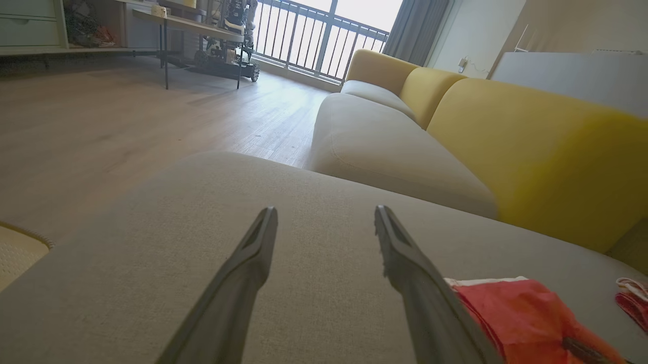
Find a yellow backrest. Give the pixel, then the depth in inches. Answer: column 532, row 141, 28.5 inches
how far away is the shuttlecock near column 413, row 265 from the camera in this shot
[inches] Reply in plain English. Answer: This photo doesn't show any shuttlecock.
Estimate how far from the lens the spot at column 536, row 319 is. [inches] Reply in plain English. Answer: I'd say 8.5 inches.
